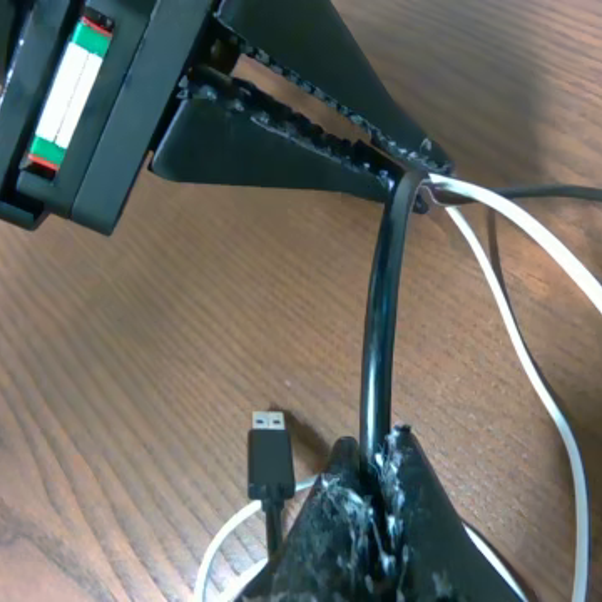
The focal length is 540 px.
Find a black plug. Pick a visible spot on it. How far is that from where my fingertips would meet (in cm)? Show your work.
Where the fingertips would meet: at (361, 497), depth: about 9.5 cm
Black plug: at (273, 484), depth: about 17.4 cm
Forward = object depth - fingertip depth = 17.4 - 9.5 = 7.9 cm
Right of the fingertips: about -2.9 cm
Down from the fingertips: about 2.5 cm
Straight-line distance = sqrt(forward^2 + right^2 + down^2) = sqrt(7.9^2 + (-2.9)^2 + 2.5^2) = 8.8 cm
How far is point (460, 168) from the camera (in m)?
0.233
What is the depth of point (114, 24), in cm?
9.7
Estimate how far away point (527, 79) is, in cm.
24.4
